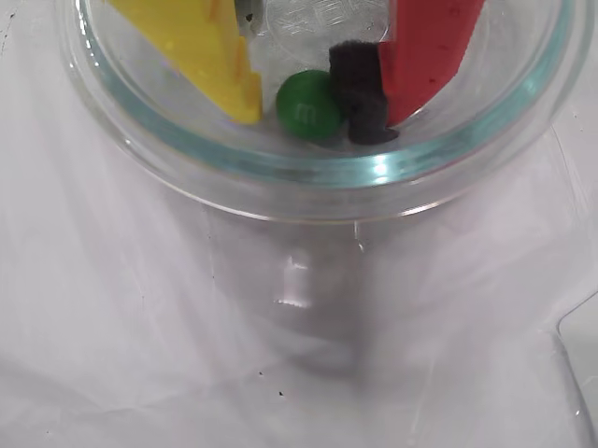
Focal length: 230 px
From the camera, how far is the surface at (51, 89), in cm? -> About 14.3 centimetres.
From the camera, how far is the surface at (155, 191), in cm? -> About 13.4 centimetres.
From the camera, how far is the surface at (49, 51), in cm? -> About 14.8 centimetres.
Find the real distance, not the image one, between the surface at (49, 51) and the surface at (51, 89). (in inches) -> About 1.2 inches.
